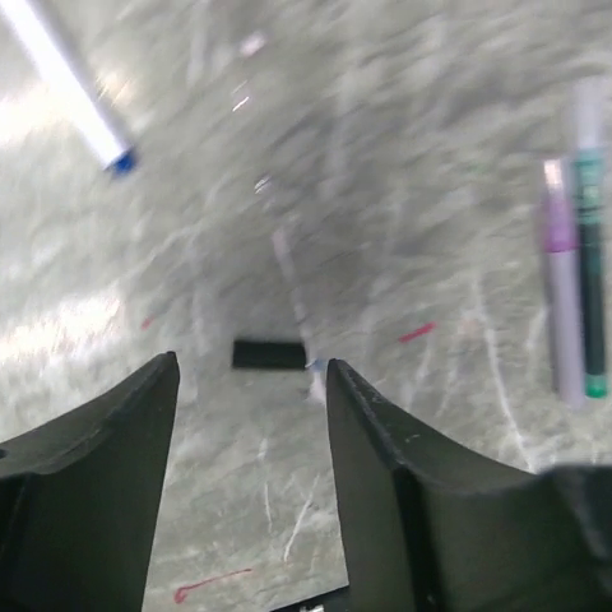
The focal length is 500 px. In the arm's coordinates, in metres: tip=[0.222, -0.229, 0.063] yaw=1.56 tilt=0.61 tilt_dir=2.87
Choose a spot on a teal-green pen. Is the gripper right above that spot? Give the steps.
Teal-green pen: pixel (587, 160)
Going straight down, the gripper lands at: (234, 314)
Offset right in the picture: about 0.140 m
Offset up in the picture: about 0.062 m
Picture right, in the arm's axes = (cos(yaw), sin(yaw)) = (cos(1.56), sin(1.56)) = (0.011, 1.000)
Picture up, in the arm's axes = (-sin(yaw), cos(yaw)) = (-1.000, 0.011)
Move = offset right * picture right + offset up * picture up = 0.140 * (0.011, 1.000) + 0.062 * (-1.000, 0.011) = (-0.060, 0.141) m
Goal = tip + move = (0.222, -0.229) + (-0.060, 0.141) = (0.162, -0.088) m
Distance to move = sqrt((-0.060)^2 + 0.141^2) = 0.153 m
Lined up (within 0.02 m)? 0.153 >= 0.02, so no
